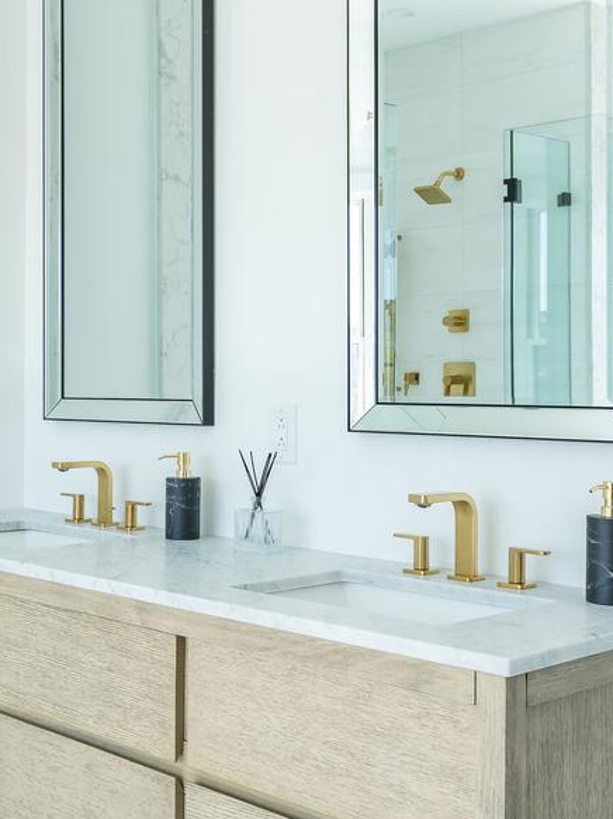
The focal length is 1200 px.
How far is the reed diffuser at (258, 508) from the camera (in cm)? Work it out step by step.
Edges: (265, 450), (265, 547)
Real size ≈ 19.9 cm
Size in pixels = 547 − 450 = 97 px
Distance from the camera = focal length × real size ÷ size in pixels = 1200 × 19.9 ÷ 97 = 246.2 cm
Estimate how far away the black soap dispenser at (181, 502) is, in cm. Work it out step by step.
Edges: (180, 451), (183, 542)
Real size ≈ 19.8 cm
Size in pixels = √((183 − 180)² + (542 − 451)²) = 91 px
Distance from the camera = focal length × real size ÷ size in pixels = 1200 × 19.8 ÷ 91 = 261.1 cm
